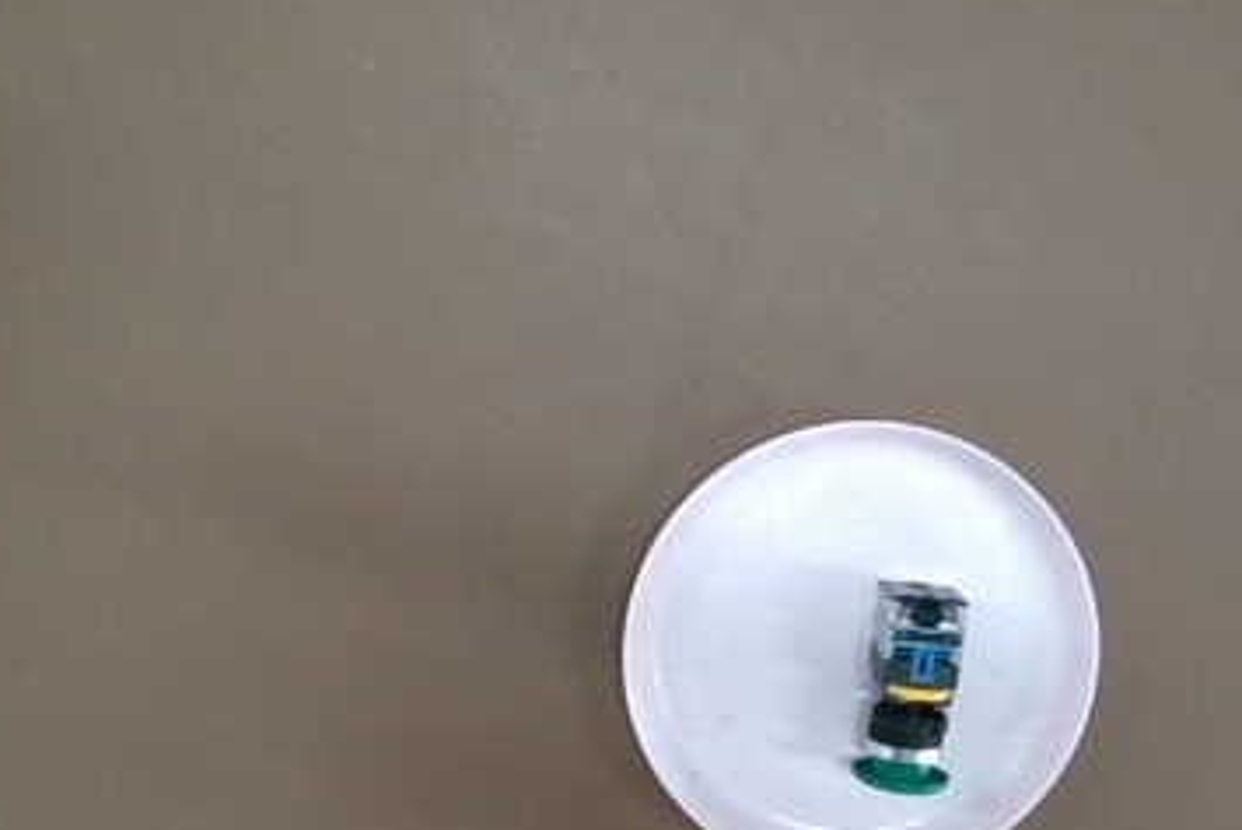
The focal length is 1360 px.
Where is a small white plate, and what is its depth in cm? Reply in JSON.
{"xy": [753, 590], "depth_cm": 54.3}
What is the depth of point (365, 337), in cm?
53.3
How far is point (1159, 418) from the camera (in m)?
0.531
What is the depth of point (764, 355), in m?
0.531
